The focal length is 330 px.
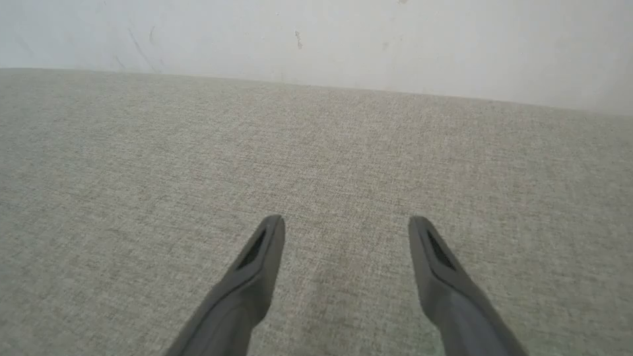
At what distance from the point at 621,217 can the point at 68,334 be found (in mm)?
245

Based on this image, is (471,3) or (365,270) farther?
(471,3)

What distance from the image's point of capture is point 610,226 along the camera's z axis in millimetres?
138

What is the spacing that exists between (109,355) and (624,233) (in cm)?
21.8

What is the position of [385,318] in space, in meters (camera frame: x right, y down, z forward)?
(0.025, 0.052, 0.117)

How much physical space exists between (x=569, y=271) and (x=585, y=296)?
0.039 feet

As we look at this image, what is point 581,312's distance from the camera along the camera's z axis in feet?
0.359

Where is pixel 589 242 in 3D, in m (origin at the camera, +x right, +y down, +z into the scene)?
(0.122, 0.029, 0.133)

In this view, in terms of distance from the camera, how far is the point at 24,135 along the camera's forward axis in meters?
0.275

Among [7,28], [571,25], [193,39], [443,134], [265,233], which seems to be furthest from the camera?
[7,28]

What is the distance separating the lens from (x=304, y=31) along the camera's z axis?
0.385m

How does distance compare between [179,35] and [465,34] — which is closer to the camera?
[465,34]

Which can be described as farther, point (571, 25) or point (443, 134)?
point (571, 25)

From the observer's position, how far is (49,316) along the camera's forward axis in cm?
13.5

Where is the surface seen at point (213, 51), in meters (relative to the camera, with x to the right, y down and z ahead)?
(-0.139, -0.171, 0.458)

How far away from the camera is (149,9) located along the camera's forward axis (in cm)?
45.6

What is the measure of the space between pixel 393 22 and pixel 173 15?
0.960 ft

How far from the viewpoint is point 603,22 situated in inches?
10.21

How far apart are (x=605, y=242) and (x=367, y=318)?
114 mm

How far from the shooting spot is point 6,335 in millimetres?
130

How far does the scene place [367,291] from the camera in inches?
4.96

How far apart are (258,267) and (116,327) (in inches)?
3.15

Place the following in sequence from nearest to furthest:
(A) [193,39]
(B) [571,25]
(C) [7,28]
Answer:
(B) [571,25]
(A) [193,39]
(C) [7,28]
